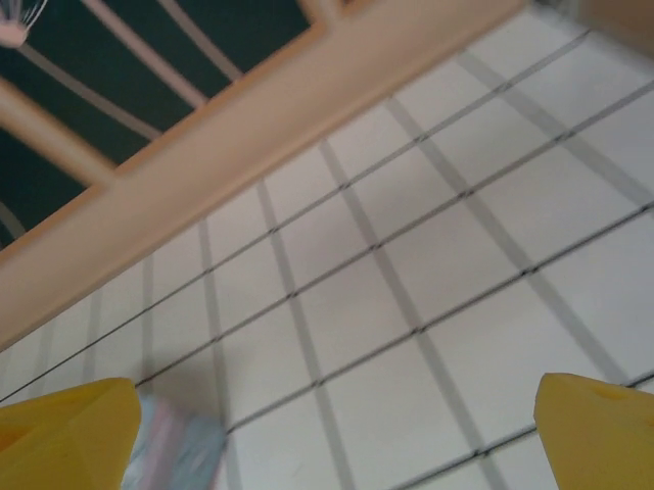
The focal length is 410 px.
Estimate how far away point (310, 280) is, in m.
0.417
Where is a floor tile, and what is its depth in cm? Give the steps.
Position in the image: (391, 412)
Opposite edges: (343, 444), (441, 394)
Size in pixels = sqrt((441 - 343)^2 + (444 - 394)^2) = 110 px
True size: about 8.6 cm
Distance from the camera = focal length * true size / size in pixels = 410 * 8.6 / 110 = 32.1 cm
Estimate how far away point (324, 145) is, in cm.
52.4
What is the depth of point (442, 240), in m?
0.369
